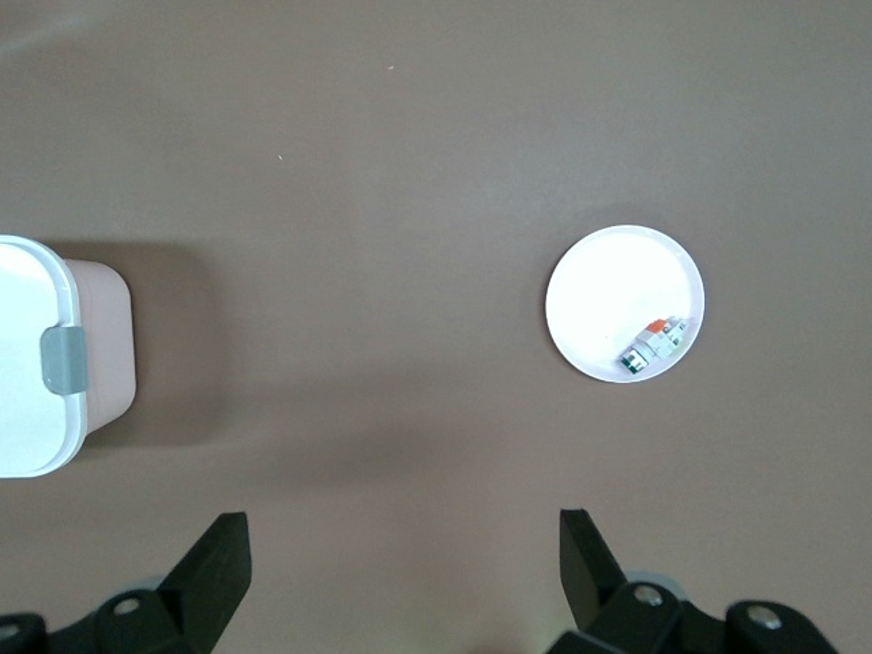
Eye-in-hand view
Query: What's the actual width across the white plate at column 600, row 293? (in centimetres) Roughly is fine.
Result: 19
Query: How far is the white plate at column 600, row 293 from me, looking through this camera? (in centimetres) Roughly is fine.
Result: 63
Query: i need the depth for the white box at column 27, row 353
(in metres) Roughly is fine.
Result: 0.50
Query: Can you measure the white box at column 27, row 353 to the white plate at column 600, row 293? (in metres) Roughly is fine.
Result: 0.60
